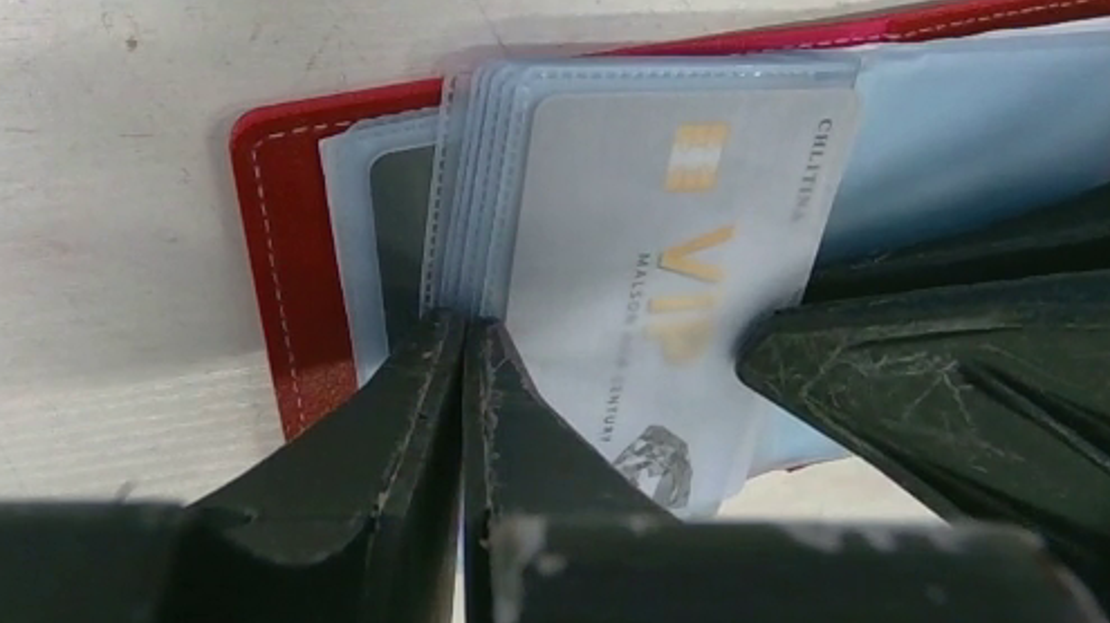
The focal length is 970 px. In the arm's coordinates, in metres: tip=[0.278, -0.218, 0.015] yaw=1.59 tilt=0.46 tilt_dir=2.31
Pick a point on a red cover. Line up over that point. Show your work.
Red cover: pixel (281, 131)
Where the gripper would land: (444, 294)
Offset right in the image ≈ -0.022 m
Offset up in the image ≈ 0.034 m
Image right, in the arm's axes = (cos(yaw), sin(yaw)) = (cos(1.59), sin(1.59)) = (-0.019, 1.000)
Image up, in the arm's axes = (-sin(yaw), cos(yaw)) = (-1.000, -0.019)
Move = offset right × image right + offset up × image up = -0.022 × (-0.019, 1.000) + 0.034 × (-1.000, -0.019) = (-0.034, -0.023) m
Target = tip + move = (0.278, -0.218) + (-0.034, -0.023) = (0.244, -0.241) m
Length of the move = √((-0.034)² + (-0.023)²) = 0.041 m
Lined up before the move (within 0.02 m)? 0.041 ≥ 0.02, so no
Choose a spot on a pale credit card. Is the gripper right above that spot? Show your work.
Pale credit card: pixel (678, 178)
Where the gripper would land: (444, 294)
Offset right in the image ≈ 0.034 m
Offset up in the image ≈ 0.020 m
Image right, in the arm's axes = (cos(yaw), sin(yaw)) = (cos(1.59), sin(1.59)) = (-0.019, 1.000)
Image up, in the arm's axes = (-sin(yaw), cos(yaw)) = (-1.000, -0.019)
Move = offset right × image right + offset up × image up = 0.034 × (-0.019, 1.000) + 0.020 × (-1.000, -0.019) = (-0.021, 0.034) m
Target = tip + move = (0.278, -0.218) + (-0.021, 0.034) = (0.257, -0.184) m
Length of the move = √((-0.021)² + 0.034²) = 0.040 m
Lined up (within 0.02 m)? 0.040 ≥ 0.02, so no
